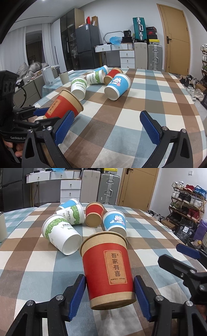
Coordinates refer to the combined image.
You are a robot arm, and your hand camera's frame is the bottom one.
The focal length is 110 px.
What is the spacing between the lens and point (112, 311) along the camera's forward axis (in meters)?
0.16

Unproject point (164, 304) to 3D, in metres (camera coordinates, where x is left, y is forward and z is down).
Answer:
(-0.046, 0.064, 0.040)

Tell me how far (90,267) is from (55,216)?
22.3 centimetres

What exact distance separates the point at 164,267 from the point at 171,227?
2.27 metres

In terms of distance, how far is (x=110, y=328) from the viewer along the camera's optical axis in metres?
0.14

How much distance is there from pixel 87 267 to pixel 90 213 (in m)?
0.30

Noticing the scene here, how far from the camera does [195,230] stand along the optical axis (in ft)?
4.84

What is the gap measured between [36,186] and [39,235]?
2449 millimetres

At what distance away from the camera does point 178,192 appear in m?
1.68

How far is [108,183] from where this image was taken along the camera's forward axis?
1786 mm

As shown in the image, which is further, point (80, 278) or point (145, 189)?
point (145, 189)

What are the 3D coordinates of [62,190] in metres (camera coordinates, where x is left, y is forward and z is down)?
(0.863, 1.795, -1.233)

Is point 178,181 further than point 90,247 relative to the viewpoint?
Yes

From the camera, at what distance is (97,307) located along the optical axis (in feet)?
0.34

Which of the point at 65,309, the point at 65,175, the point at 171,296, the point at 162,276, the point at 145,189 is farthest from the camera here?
the point at 145,189

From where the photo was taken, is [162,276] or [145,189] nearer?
[162,276]

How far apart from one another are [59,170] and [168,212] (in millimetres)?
2741

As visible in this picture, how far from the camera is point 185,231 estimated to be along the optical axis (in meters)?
1.60

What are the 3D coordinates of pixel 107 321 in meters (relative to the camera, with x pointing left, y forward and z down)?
(-0.005, 0.147, 0.113)

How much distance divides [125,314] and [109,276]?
0.10m

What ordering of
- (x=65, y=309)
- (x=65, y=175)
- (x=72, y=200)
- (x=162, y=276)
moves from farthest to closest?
(x=65, y=175)
(x=72, y=200)
(x=162, y=276)
(x=65, y=309)

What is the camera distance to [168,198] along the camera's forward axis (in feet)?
7.08

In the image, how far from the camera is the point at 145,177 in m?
2.24
